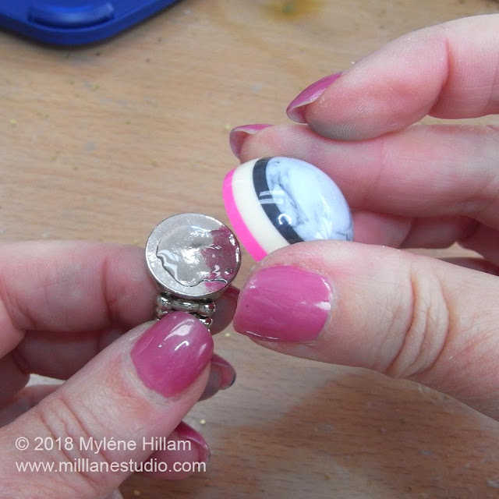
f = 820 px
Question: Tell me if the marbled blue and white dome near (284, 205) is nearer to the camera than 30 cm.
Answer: Yes

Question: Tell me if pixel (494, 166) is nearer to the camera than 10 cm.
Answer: No

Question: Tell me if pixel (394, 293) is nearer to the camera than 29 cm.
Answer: Yes

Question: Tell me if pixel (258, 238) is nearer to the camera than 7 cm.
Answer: No

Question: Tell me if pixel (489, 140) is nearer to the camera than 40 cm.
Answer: Yes

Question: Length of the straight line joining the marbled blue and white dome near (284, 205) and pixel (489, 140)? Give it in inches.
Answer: 2.6

